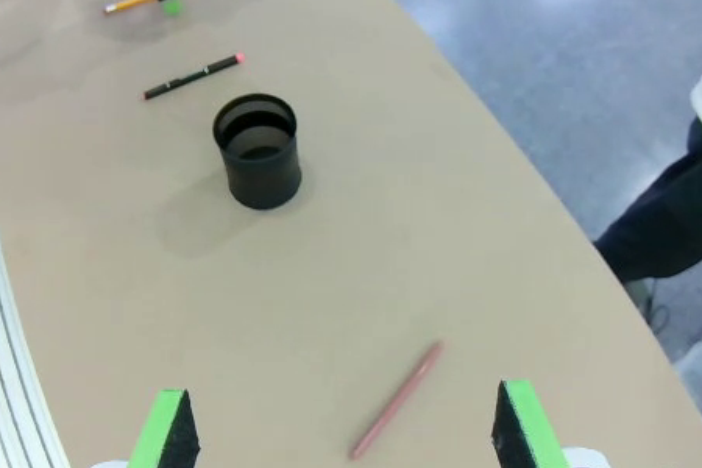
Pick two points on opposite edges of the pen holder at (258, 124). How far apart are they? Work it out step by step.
Real span ≈ 12.0 cm
Edge pixels: (245, 95), (278, 204)
Span in the image = √((278 - 245)² + (204 - 95)²) = 114 px
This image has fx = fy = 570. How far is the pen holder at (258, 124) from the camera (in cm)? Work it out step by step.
Distance from the camera = focal length × real span / span in the image = 570 × 12.0 / 114 = 60.0 cm
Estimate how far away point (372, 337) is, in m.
0.552
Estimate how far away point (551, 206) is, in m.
0.615
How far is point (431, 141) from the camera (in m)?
0.649
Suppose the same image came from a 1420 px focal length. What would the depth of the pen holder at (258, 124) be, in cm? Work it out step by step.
Distance from the camera = focal length × real span / span in the image = 1420 × 12.0 / 114 = 149.5 cm
